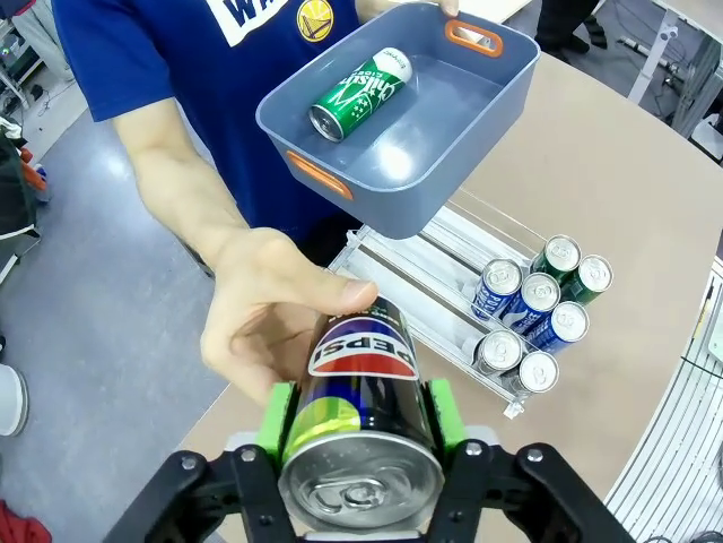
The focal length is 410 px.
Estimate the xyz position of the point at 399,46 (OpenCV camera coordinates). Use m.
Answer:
(0.047, -0.295, 0.470)

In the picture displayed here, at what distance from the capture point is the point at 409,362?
14.4 cm

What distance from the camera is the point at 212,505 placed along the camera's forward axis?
93 mm

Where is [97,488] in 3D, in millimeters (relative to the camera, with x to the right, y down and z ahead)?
(-1183, 951, 1362)

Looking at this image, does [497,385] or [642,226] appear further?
[642,226]

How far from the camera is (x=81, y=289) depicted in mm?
1756

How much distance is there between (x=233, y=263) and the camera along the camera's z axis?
0.748ft

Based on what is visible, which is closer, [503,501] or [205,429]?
[503,501]

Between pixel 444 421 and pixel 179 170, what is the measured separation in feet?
1.143

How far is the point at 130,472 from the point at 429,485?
5.946ft

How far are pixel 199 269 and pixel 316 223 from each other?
1.123 m

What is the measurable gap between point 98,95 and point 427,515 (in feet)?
1.595

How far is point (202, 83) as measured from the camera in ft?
1.453

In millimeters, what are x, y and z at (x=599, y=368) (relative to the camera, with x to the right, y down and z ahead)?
(379, 149, 565)

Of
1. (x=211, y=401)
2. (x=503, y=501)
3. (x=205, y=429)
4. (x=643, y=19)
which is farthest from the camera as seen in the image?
(x=643, y=19)

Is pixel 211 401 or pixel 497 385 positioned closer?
pixel 497 385

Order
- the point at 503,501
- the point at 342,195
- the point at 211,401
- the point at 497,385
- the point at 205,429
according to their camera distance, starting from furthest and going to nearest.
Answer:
the point at 211,401, the point at 205,429, the point at 497,385, the point at 342,195, the point at 503,501

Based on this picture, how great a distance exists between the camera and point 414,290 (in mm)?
644

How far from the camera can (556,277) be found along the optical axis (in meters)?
0.507

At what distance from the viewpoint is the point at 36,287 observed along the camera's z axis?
1.796 m

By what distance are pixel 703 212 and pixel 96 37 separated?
3.461 ft

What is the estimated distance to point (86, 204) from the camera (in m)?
1.972

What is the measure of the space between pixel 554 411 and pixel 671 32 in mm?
1488
